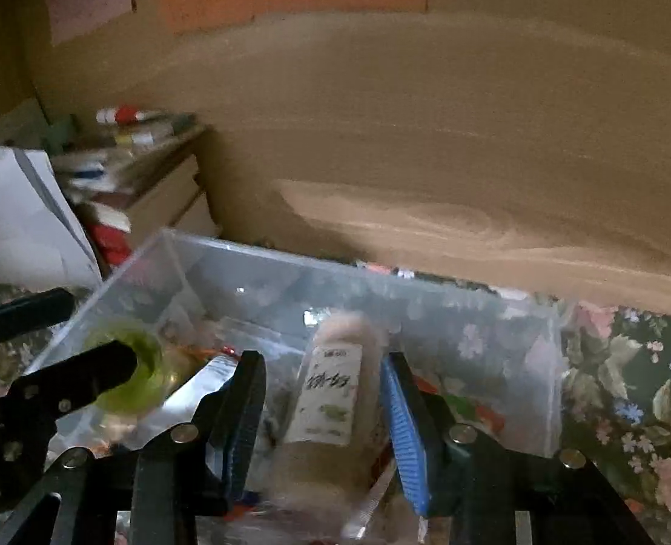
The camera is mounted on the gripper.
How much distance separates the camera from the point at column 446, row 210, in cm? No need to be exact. 27 cm.
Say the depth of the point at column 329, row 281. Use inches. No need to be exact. 8 in.
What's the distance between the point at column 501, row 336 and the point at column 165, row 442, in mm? 169 mm.
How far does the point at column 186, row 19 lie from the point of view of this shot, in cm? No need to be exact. 22 cm.
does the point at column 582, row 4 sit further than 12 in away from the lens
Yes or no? No.
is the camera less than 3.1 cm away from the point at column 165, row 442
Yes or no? No.
